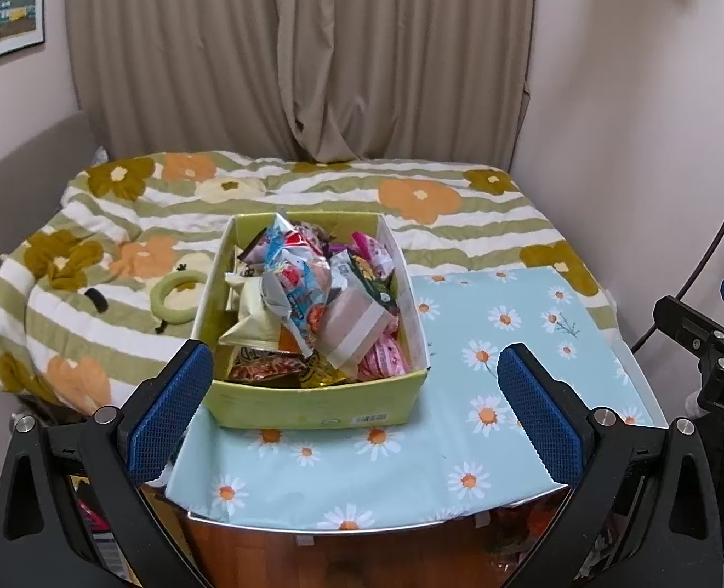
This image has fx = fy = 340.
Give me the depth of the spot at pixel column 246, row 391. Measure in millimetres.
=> The camera's distance to the spot at pixel column 246, row 391 comes out to 327 millimetres.
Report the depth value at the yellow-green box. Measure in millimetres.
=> The yellow-green box has a depth from the camera of 359 millimetres.
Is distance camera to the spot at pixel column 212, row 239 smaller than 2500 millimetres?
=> yes
